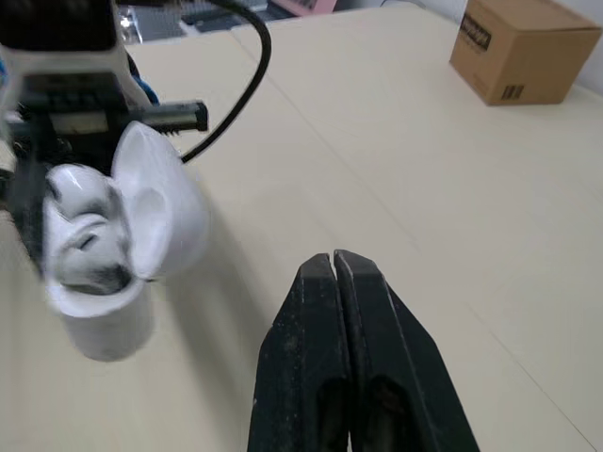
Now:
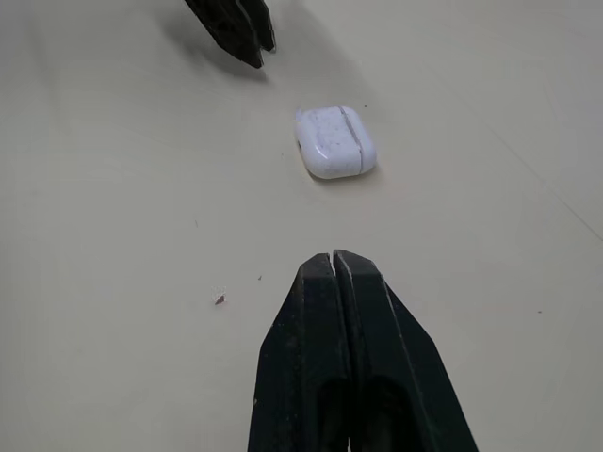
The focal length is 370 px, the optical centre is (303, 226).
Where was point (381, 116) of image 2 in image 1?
hidden
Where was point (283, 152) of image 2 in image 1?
hidden
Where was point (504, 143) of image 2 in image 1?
[492, 332]
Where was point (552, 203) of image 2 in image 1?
[547, 413]
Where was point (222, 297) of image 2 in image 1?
out of view
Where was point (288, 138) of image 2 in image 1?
hidden
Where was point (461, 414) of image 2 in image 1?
on the gripper
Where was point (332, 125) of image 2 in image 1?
hidden
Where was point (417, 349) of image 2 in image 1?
on the gripper
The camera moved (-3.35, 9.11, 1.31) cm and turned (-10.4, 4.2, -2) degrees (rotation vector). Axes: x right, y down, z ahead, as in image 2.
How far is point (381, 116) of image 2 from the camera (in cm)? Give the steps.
Same point in image 1: hidden, so can't triangulate
Depth by eye ≈ 26.6 cm
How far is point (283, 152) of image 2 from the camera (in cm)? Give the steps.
Same point in image 1: hidden, so can't triangulate
Depth by eye ≈ 23.7 cm
